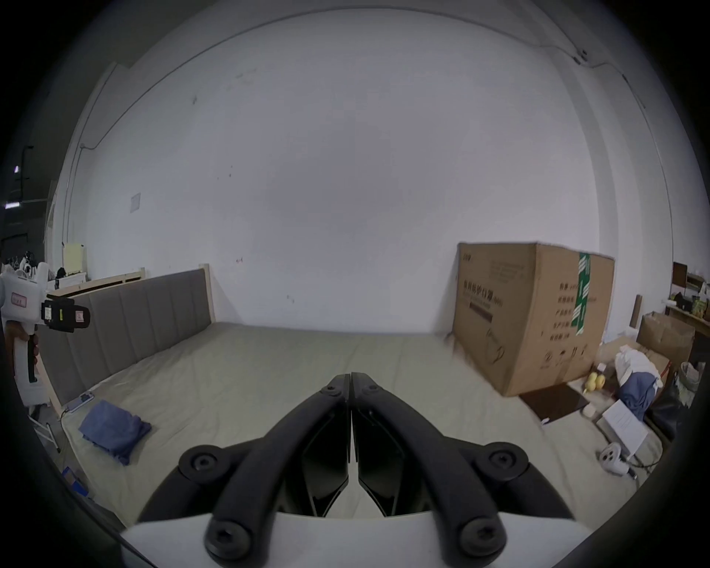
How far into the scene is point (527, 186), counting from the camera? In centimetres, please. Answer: 91.5 centimetres.
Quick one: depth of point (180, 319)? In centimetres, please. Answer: 88.8 centimetres.
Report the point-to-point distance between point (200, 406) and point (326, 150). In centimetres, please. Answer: 126.9 centimetres.
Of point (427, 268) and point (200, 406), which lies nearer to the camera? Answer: Point (200, 406).
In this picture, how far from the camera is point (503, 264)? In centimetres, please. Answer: 61.5 centimetres.
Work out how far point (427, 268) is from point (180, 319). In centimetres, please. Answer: 138.4 centimetres.
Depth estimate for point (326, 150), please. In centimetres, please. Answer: 99.2 centimetres.
